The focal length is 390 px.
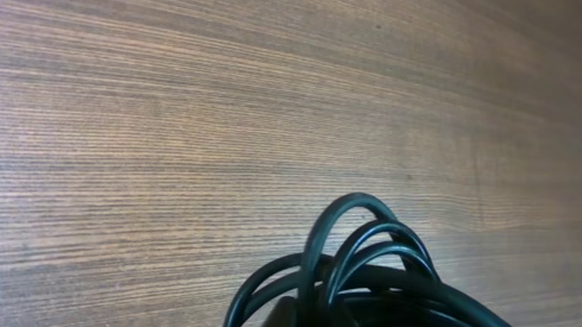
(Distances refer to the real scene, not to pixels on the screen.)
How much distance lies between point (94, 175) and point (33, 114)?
0.149ft

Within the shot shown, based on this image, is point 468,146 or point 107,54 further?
point 468,146

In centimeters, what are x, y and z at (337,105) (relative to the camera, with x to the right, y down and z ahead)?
(3.9, -4.9, 32.5)

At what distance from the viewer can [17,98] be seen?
223mm

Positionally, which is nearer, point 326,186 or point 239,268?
point 239,268

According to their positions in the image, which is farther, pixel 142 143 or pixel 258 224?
pixel 258 224

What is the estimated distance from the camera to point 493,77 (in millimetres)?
443

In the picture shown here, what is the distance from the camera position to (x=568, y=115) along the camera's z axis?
50.6 cm

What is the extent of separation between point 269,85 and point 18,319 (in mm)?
210

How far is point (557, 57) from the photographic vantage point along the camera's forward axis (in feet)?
1.740

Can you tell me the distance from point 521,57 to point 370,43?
25.7cm

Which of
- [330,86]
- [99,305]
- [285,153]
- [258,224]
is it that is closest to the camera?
[99,305]

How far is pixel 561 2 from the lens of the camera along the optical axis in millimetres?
579

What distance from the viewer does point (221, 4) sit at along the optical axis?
0.299m

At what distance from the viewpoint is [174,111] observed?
10.26 inches

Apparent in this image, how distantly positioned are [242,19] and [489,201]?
0.974 ft

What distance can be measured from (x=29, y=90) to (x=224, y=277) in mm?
155

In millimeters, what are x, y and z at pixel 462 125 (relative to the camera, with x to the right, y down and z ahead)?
(180, -40, 395)

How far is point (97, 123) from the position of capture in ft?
0.779

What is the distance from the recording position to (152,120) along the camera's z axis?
0.253m

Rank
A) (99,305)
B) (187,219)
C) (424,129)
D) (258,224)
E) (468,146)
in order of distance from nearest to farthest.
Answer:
(99,305), (187,219), (258,224), (424,129), (468,146)

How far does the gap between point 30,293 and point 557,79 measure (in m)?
0.623

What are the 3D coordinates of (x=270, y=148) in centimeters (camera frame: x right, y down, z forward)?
(-1.4, -1.1, 28.6)
